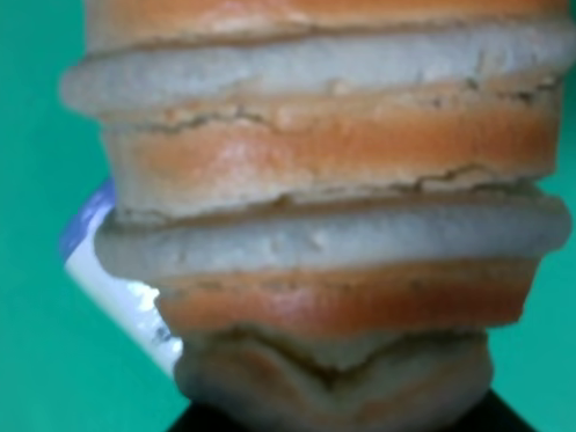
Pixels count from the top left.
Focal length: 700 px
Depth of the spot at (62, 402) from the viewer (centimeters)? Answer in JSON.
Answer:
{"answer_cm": 32.0}
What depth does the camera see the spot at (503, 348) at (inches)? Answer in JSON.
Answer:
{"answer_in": 11.7}
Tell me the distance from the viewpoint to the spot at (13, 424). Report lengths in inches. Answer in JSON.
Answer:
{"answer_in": 12.8}
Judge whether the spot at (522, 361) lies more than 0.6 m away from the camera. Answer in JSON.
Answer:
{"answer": false}
